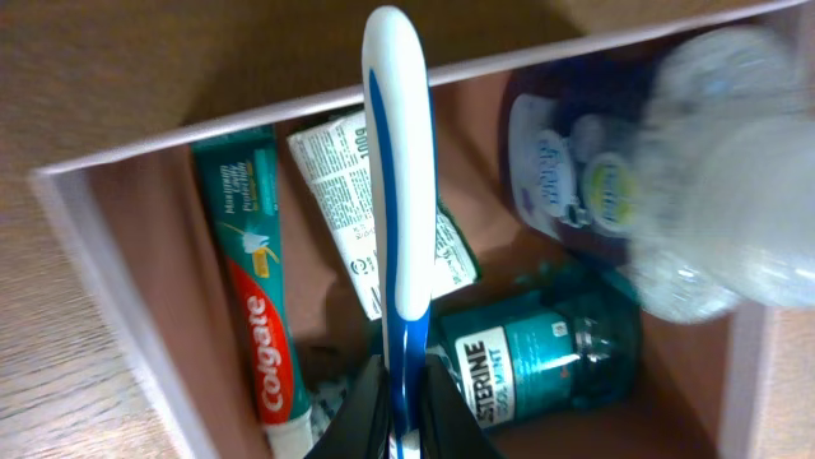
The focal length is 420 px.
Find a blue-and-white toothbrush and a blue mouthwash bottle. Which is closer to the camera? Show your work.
Blue-and-white toothbrush: pixel (395, 70), depth ≈ 5.8 cm
Blue mouthwash bottle: pixel (539, 349), depth ≈ 20.1 cm
Compare the depths: 5.8 < 20.1
Closer to the camera: blue-and-white toothbrush
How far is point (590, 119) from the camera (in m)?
0.128
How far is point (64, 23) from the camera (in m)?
0.151
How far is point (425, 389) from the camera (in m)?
0.076
